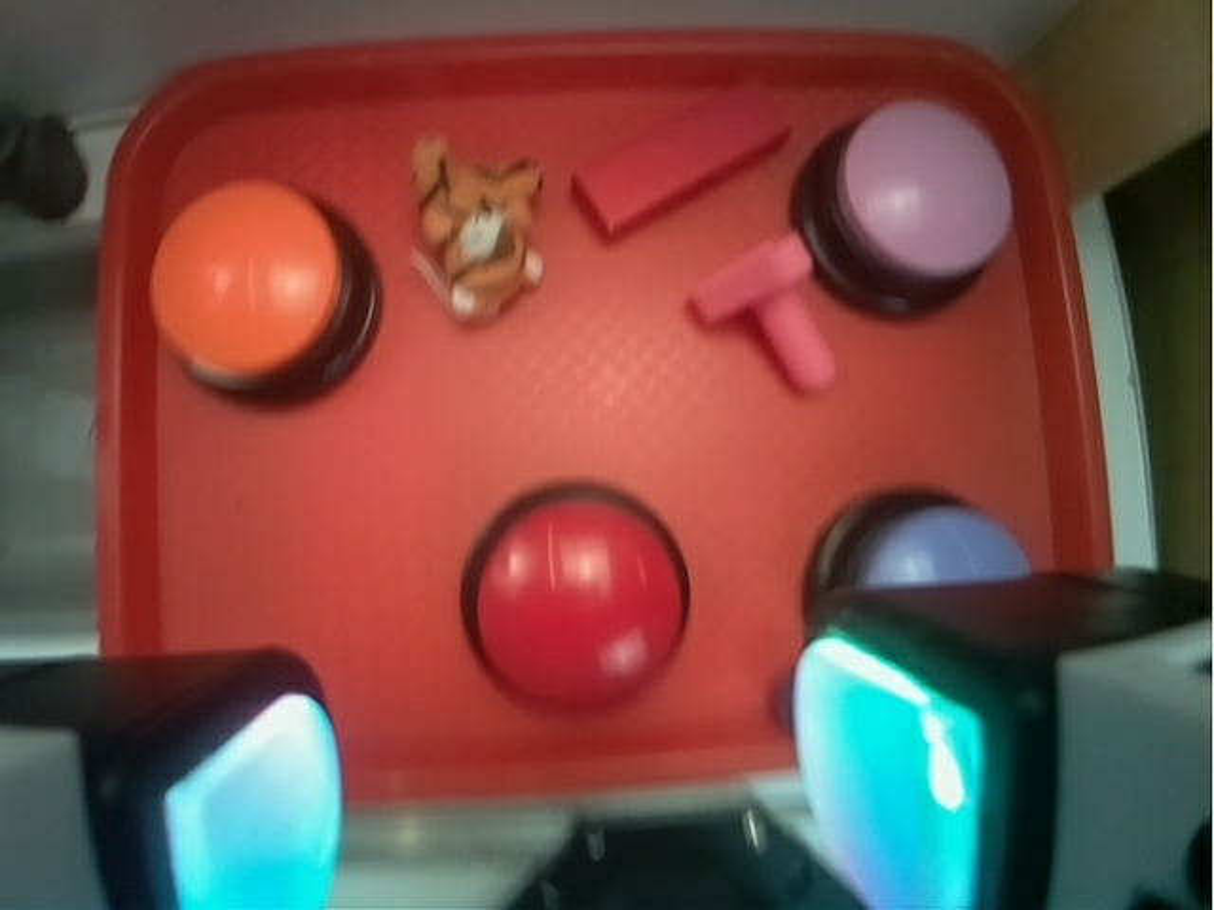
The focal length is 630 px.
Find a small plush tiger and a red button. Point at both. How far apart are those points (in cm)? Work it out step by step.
Small plush tiger: pixel (478, 207), depth: about 23.1 cm
Red button: pixel (579, 588), depth: about 21.9 cm
Difference in the image plane: about 14.4 cm
Depth difference = 23.1 - 21.9 = 1.2 cm
Straight-line distance = sqrt(difference in the image plane^2 + depth difference^2) = sqrt(14.4^2 + 1.2^2) = 14.4 cm
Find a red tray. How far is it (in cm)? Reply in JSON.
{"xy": [313, 529], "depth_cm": 24.7}
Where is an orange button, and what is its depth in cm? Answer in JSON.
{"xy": [247, 270], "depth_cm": 22.0}
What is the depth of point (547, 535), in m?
0.222
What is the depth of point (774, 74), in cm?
26.1
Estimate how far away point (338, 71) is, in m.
0.248
